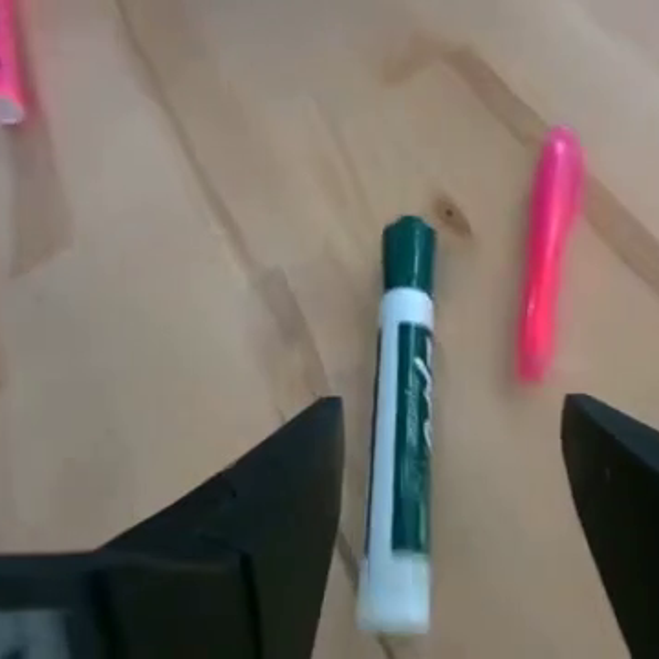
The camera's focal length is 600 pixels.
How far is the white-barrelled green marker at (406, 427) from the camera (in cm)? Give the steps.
Real size ≈ 1.6 cm
Endpoints: (372, 427), (432, 427)
Apparent size = 432 − 372 = 60 px
Distance = focal length × real size / apparent size = 600 × 1.6 / 60 = 16.0 cm
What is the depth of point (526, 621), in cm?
15.1
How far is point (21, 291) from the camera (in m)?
0.238
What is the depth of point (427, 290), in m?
0.184
